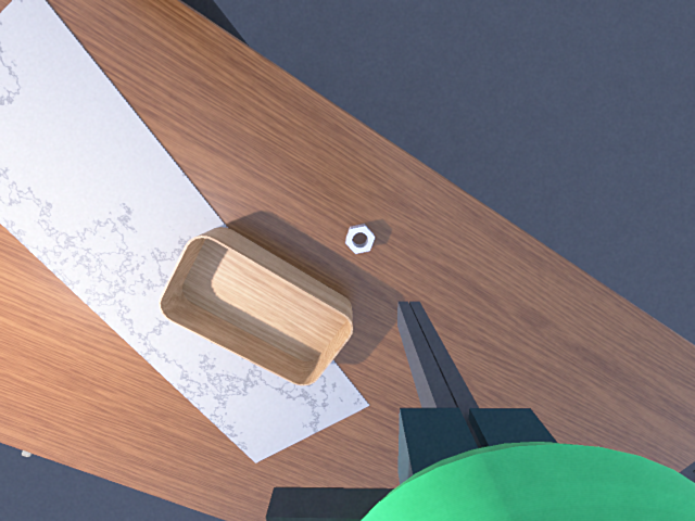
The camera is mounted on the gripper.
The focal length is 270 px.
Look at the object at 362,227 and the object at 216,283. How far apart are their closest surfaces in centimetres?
6

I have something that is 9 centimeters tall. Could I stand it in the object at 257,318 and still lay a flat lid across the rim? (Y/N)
N.

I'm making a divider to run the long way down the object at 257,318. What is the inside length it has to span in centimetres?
22

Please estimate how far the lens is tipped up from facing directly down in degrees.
18

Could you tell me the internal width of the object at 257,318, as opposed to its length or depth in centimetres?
12

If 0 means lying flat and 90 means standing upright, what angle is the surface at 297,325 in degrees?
0

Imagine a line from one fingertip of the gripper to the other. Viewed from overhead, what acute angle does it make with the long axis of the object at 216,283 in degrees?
35

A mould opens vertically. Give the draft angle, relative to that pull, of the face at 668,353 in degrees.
90

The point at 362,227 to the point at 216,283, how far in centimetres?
21

